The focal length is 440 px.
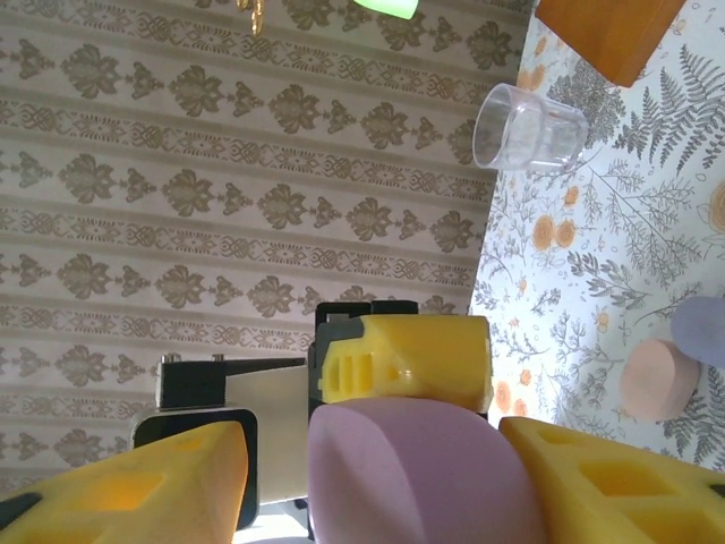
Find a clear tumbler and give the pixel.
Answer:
(531, 125)

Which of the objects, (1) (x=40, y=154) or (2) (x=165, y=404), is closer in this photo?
(2) (x=165, y=404)

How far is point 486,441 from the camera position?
7.3cm

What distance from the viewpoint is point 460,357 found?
10.1 centimetres

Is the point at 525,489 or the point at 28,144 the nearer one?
the point at 525,489

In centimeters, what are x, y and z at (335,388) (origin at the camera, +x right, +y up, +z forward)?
(-0.9, -3.6, 13.8)

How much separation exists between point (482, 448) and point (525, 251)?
19.33 inches

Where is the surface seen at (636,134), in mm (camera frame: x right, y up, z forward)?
(232, 118, 375)

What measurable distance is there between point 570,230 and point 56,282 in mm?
688

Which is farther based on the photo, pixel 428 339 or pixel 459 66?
pixel 459 66

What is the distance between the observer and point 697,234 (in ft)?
1.01

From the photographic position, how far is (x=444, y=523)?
6.2 cm

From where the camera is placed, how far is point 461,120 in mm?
679

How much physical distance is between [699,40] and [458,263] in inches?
17.54

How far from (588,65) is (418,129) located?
0.881 feet

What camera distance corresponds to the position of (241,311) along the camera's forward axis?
691 millimetres

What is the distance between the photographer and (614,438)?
0.36 metres

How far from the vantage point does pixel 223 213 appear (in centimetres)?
65.4
